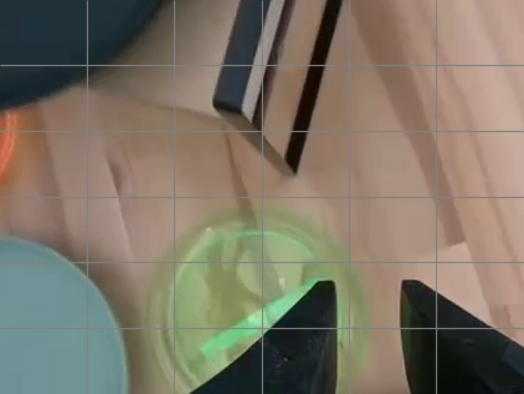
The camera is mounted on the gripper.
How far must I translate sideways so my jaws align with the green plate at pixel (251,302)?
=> 6.5 centimeters left
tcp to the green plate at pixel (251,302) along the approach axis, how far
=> 20.6 centimeters
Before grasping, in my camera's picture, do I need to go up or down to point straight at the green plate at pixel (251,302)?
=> Down
